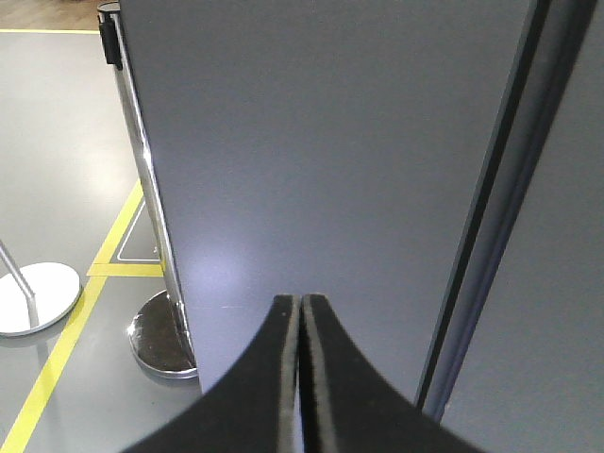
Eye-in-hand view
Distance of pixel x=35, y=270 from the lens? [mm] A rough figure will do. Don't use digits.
One thousand four hundred seventy-five millimetres.

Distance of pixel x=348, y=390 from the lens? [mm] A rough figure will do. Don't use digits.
Seventy-five millimetres.

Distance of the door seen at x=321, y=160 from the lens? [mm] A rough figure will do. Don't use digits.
Five hundred sixteen millimetres.

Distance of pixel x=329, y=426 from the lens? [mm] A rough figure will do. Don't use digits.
Sixty-six millimetres.

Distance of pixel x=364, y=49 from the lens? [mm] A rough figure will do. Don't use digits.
Four hundred forty millimetres.

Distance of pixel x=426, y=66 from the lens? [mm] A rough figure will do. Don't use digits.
Four hundred forty-nine millimetres.

